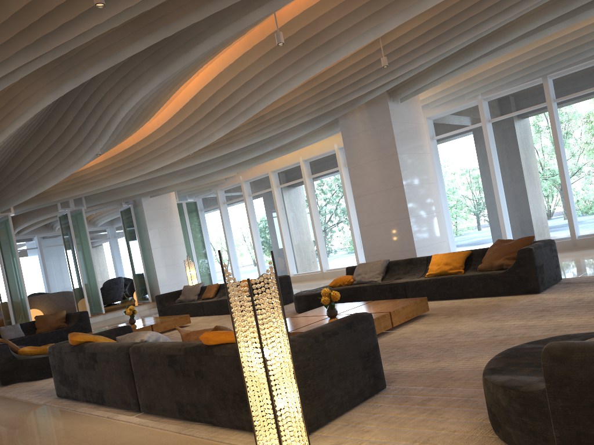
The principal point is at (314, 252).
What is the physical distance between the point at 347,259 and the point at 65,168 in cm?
747

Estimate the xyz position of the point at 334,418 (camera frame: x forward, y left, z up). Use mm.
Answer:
(3230, -123, -1043)

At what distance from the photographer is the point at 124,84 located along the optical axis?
6.93 m

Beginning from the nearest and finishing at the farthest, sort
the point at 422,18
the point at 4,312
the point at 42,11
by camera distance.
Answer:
the point at 42,11 → the point at 422,18 → the point at 4,312

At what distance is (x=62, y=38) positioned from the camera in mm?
4983

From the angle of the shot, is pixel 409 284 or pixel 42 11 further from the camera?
pixel 409 284

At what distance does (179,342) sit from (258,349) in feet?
5.81

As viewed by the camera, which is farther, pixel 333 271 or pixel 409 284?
pixel 333 271

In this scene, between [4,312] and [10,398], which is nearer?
[10,398]

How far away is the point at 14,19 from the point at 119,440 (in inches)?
161

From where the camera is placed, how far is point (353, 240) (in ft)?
46.0

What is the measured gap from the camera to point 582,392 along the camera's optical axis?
6.11ft

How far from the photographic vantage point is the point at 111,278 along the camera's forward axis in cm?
2243

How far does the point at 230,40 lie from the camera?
6.52 m

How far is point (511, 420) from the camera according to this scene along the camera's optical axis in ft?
7.72

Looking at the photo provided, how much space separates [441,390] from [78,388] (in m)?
3.58

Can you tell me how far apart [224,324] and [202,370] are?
5.47 m

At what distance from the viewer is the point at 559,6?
682cm

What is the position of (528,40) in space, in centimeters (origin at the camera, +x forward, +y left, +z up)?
(786, -327, 323)

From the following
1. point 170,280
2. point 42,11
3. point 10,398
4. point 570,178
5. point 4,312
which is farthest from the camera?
point 170,280

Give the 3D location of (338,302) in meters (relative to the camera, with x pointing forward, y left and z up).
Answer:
(8.14, -0.37, -0.80)

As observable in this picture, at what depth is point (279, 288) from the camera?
241 cm

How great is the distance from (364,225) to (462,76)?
368 cm
